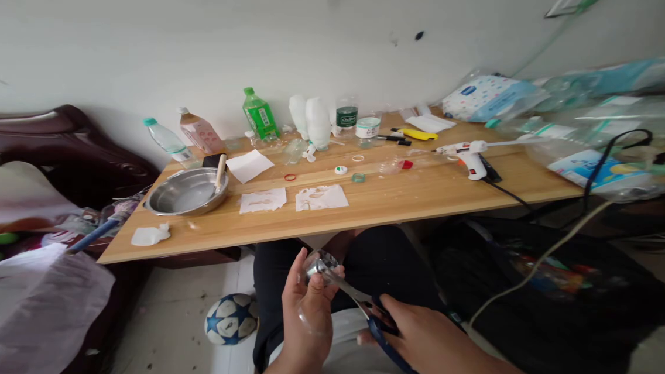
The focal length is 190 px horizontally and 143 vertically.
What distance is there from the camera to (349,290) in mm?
257

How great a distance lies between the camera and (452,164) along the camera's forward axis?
0.526m

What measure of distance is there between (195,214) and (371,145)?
1.782ft

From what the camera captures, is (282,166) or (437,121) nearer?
(282,166)

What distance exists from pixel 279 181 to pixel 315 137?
7.85 inches

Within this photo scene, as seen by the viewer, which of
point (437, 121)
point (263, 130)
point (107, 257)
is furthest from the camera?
point (437, 121)

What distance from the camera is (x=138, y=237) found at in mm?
317

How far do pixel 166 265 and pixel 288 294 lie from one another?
1.093m

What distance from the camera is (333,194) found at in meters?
0.444

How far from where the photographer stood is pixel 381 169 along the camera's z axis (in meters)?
0.497

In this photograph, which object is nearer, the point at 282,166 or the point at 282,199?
the point at 282,199

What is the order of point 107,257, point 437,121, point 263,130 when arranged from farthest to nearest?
1. point 437,121
2. point 263,130
3. point 107,257

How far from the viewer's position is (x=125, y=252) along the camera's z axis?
31.2cm

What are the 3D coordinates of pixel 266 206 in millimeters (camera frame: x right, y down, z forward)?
(-157, 60, 417)

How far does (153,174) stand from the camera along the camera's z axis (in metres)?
0.692

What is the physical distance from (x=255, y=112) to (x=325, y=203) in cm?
43.6

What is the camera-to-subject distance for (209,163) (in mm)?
619

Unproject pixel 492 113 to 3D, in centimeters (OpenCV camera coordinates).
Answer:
(43.3, -26.9, 62.1)

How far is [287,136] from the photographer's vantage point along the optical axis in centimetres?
66.8

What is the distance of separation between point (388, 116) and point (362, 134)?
0.277 meters

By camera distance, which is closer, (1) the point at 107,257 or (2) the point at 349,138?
(1) the point at 107,257

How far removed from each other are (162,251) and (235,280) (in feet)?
2.486

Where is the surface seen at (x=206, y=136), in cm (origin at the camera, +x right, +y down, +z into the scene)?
(-40.4, -22.0, 54.0)
